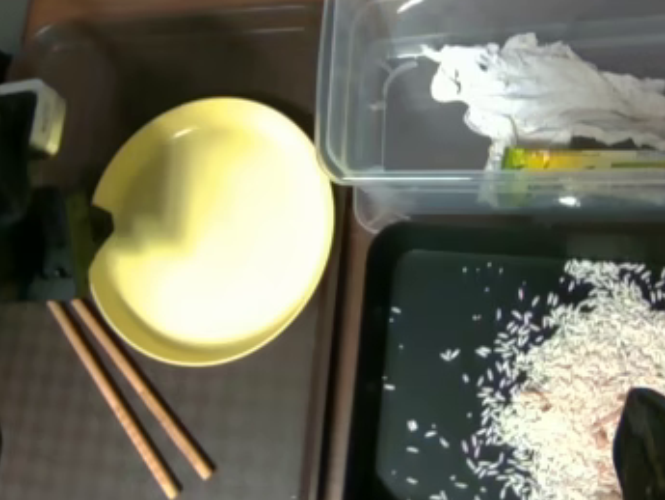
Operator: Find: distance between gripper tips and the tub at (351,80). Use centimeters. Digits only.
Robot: 27.4
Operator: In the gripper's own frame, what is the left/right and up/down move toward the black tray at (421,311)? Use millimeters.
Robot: right: 74, down: 147
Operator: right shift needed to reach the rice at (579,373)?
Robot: Yes
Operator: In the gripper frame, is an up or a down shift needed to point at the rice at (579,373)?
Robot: down
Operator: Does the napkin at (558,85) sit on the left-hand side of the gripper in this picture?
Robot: No
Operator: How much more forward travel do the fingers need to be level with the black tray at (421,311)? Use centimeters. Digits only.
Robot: 25.7
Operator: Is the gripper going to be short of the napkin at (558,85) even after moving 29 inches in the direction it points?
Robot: No
